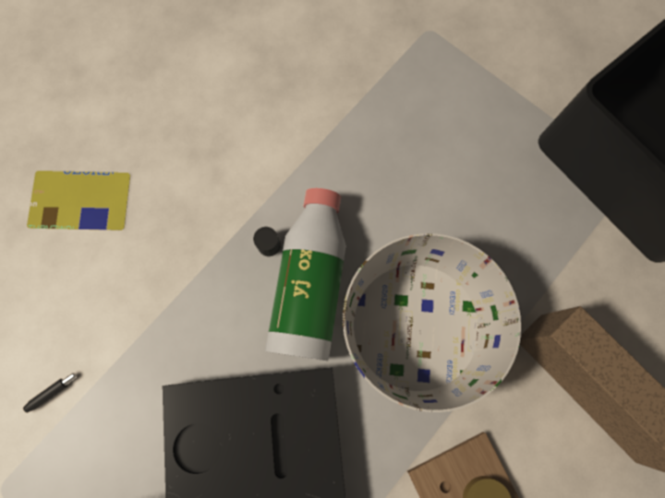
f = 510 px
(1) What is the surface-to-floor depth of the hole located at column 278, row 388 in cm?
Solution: 0.5
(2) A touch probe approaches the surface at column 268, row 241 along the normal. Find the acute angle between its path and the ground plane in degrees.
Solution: 90
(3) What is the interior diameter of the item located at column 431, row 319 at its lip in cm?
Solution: 12.1
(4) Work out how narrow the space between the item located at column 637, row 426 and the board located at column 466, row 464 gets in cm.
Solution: 7.3
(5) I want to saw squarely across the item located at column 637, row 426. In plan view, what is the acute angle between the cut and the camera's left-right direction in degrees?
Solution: 42
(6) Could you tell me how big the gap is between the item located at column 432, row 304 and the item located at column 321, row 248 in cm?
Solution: 1.0
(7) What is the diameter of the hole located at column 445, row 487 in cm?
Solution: 0.9
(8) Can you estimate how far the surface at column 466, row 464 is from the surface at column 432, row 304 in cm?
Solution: 12.7
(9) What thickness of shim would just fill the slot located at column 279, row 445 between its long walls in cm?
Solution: 1.0
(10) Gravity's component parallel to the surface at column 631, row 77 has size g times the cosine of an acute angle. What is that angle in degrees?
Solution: 90
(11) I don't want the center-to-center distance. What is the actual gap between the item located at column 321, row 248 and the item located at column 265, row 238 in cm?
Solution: 0.6
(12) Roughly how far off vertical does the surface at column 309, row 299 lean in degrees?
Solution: 80
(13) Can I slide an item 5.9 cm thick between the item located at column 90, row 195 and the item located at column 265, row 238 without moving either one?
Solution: yep
